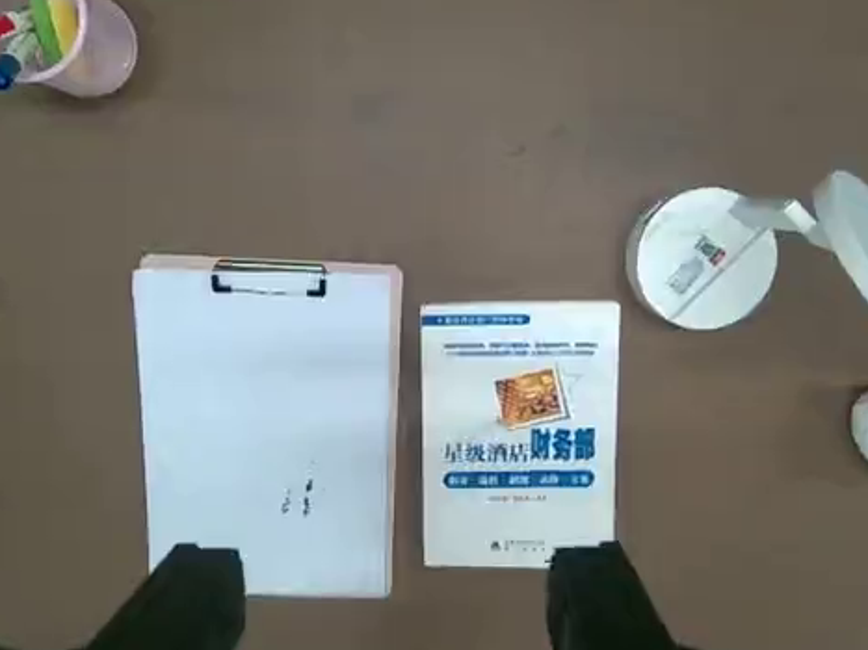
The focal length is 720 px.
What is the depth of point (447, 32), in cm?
58.5
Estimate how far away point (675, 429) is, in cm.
65.1
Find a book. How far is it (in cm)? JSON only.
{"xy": [521, 376], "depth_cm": 62.3}
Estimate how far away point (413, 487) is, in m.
0.654
